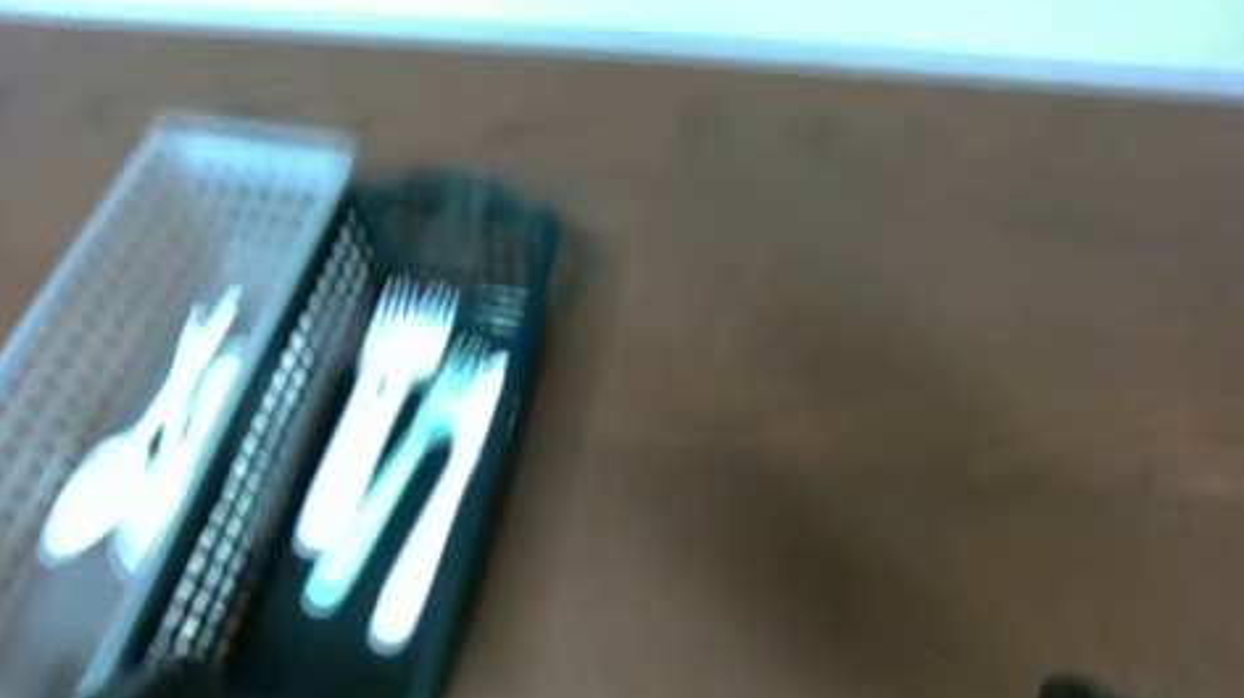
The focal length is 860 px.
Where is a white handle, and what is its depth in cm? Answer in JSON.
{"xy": [333, 575], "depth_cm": 43.8}
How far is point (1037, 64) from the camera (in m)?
0.638
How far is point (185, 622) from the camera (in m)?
0.377
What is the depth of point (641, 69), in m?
0.652
